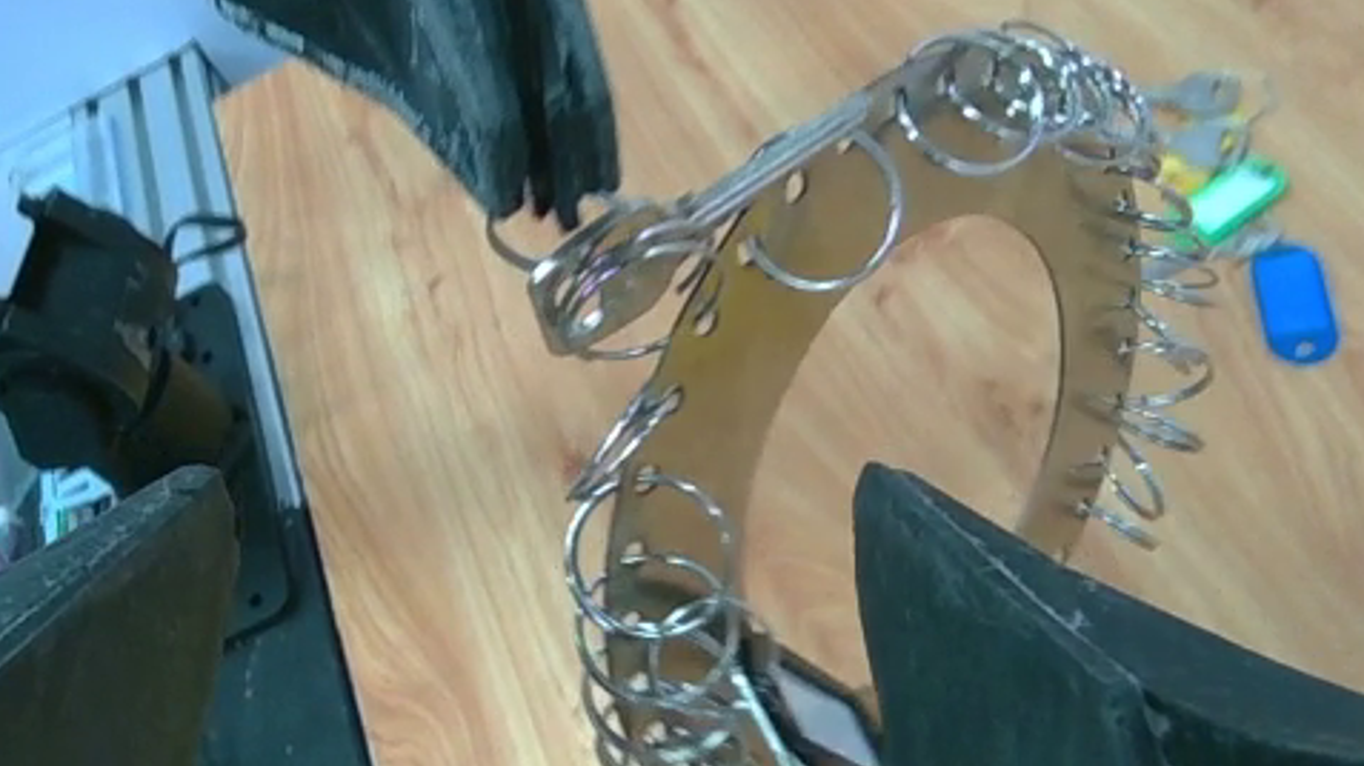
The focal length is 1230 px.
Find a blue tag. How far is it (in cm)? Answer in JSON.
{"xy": [1293, 295], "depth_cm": 42.8}
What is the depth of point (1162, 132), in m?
0.49
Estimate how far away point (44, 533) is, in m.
0.58
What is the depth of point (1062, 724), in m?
0.09
